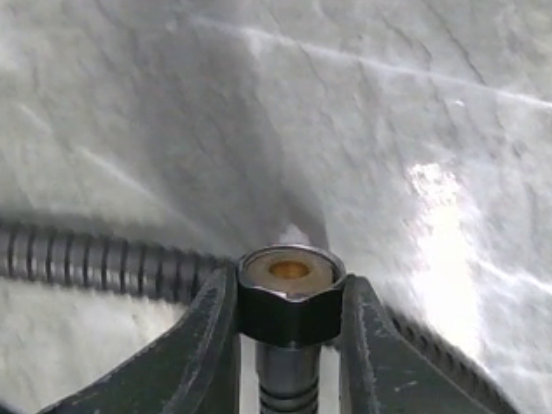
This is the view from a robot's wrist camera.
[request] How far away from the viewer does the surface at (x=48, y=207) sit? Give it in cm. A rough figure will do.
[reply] 17cm
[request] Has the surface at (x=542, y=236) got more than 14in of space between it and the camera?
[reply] no
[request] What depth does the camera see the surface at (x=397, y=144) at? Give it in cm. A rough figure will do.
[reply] 17cm
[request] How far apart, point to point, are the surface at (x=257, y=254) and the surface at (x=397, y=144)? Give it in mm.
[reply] 45mm
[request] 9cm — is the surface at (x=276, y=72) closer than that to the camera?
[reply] no
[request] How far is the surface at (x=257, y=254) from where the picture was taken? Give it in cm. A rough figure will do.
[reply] 15cm
